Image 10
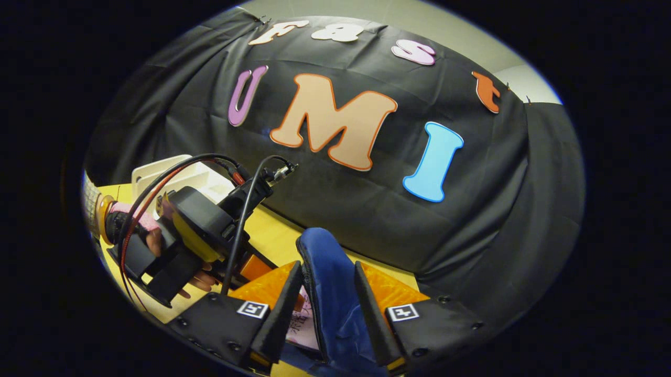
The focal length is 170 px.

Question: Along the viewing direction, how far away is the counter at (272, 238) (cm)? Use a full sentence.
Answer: Along the camera's viewing axis, the counter at (272, 238) is 52.8 cm out.

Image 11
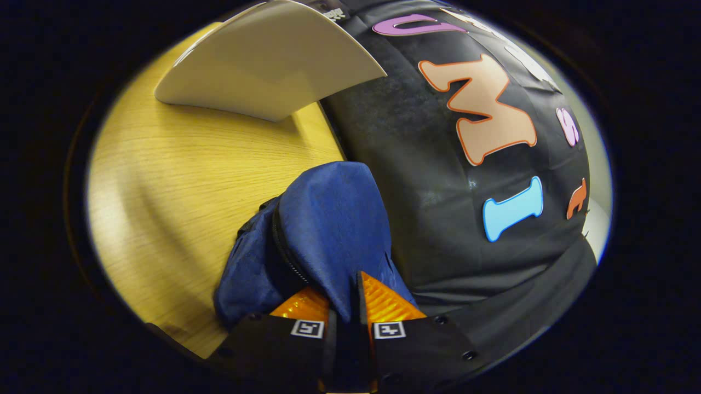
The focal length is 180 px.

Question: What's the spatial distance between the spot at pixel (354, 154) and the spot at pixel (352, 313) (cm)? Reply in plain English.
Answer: Straight-line distance, the spot at pixel (354, 154) to the spot at pixel (352, 313): 51.2 cm.

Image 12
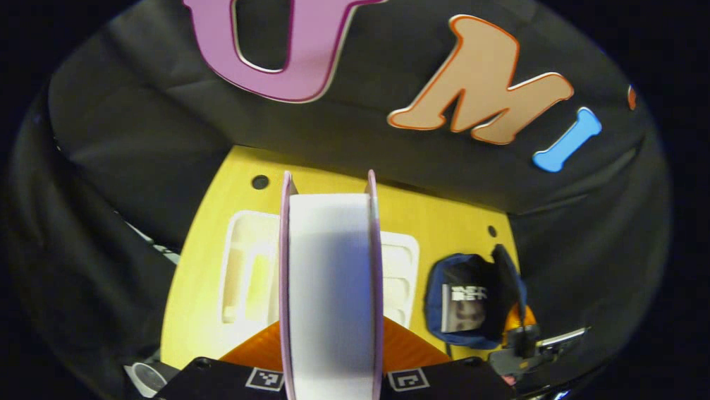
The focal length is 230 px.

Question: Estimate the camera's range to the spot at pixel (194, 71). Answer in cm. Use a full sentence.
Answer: The range from the camera to the spot at pixel (194, 71) is 25.9 cm.

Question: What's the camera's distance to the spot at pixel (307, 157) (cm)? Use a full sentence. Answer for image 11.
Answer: From the look of it, the spot at pixel (307, 157) is 28.8 cm from the camera.

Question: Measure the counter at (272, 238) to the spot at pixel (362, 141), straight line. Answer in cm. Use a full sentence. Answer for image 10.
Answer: A string stretched from the counter at (272, 238) to the spot at pixel (362, 141) would measure 47.4 cm.

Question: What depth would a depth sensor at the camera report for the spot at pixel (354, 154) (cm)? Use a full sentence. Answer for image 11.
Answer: The spot at pixel (354, 154) lies at roughly 53.3 cm from the camera.

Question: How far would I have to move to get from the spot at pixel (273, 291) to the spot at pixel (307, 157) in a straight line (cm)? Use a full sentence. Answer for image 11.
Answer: Measured in 3D, the distance from the spot at pixel (273, 291) to the spot at pixel (307, 157) is 24.9 cm.

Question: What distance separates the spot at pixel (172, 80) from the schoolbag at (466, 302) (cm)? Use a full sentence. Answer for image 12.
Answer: Between the spot at pixel (172, 80) and the schoolbag at (466, 302), the distance is 88.2 cm.

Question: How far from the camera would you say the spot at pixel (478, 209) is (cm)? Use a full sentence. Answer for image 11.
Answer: The distance between the lens and the spot at pixel (478, 209) is 43.6 cm.

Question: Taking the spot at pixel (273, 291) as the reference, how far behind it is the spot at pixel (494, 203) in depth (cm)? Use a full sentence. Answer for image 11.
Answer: With the spot at pixel (273, 291) set to zero depth, the spot at pixel (494, 203) sits at 31.9 cm.

